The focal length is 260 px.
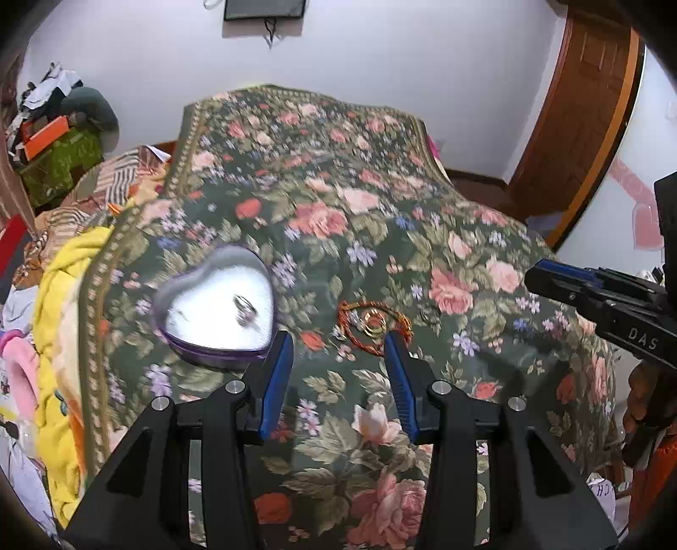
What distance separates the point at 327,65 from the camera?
1.069m

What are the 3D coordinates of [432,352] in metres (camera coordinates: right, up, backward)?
(0.081, -0.070, -0.210)

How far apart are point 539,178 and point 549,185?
0.377 ft

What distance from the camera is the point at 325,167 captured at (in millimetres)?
408

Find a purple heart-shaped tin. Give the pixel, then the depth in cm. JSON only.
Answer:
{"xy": [216, 309], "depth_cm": 17.7}

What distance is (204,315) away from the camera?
0.172 m

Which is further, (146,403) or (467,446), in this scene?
(146,403)

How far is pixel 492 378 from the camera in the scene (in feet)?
0.608

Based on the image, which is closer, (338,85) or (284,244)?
(284,244)

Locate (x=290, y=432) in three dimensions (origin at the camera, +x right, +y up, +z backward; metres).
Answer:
(-0.032, -0.105, -0.146)

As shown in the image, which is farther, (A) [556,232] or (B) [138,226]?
(A) [556,232]

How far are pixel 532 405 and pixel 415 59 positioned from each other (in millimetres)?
1664

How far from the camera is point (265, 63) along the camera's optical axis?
3.223 ft

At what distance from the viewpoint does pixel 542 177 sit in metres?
1.448

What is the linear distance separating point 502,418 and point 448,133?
193.3cm

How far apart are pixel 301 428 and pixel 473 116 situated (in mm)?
2020

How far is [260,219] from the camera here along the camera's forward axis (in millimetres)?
251

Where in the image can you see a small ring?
(244, 308)

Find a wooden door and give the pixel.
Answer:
(580,106)

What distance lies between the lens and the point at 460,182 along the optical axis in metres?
1.828

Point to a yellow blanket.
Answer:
(64, 296)
